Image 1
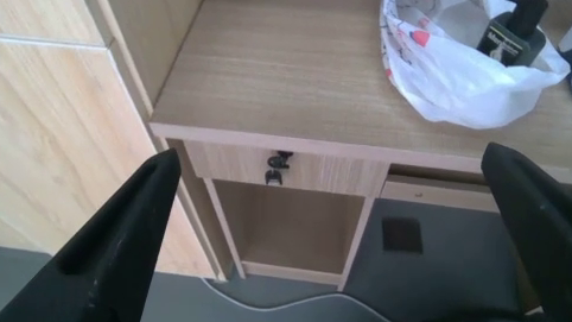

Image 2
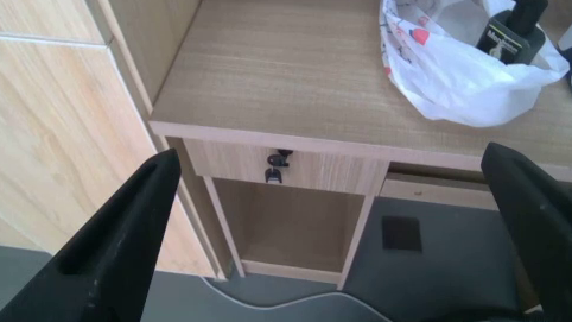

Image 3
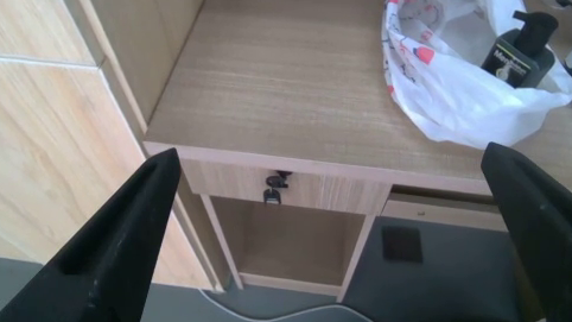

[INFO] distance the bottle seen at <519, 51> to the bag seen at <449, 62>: 7.6cm
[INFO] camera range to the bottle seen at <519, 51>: 43.5cm
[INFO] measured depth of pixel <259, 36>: 59.5cm
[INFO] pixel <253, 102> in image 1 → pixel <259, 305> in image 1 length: 71.0cm
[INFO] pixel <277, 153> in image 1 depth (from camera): 52.7cm
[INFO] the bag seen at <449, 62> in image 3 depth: 44.5cm
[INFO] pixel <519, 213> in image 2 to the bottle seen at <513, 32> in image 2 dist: 42.3cm
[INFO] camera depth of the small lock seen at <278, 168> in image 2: 55.7cm
